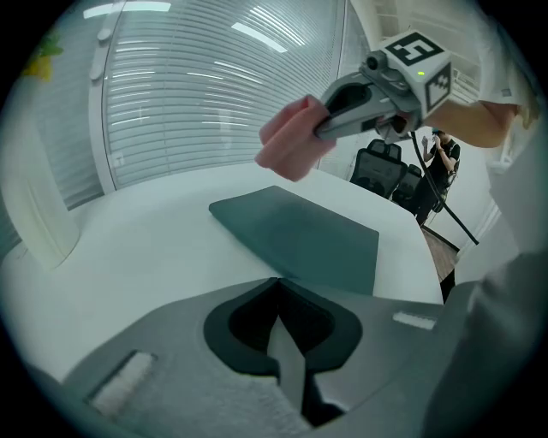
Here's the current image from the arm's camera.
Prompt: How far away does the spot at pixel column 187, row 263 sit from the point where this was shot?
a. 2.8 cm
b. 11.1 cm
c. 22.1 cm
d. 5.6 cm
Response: b. 11.1 cm

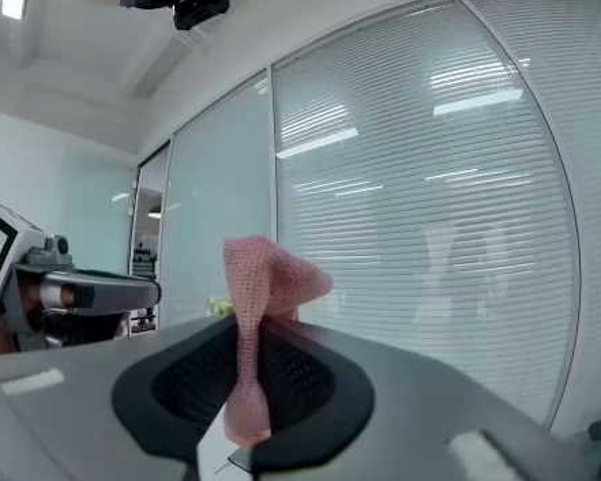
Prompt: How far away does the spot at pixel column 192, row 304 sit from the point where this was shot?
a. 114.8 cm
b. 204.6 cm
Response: a. 114.8 cm

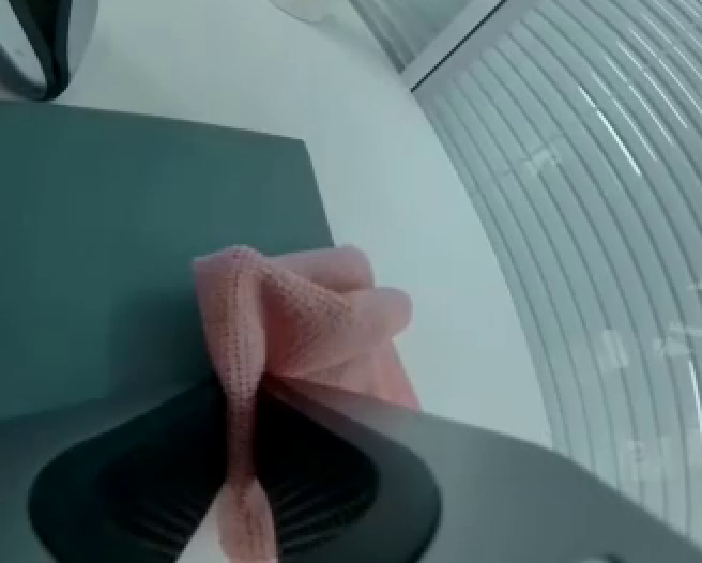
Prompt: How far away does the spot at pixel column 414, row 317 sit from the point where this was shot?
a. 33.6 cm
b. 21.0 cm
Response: b. 21.0 cm

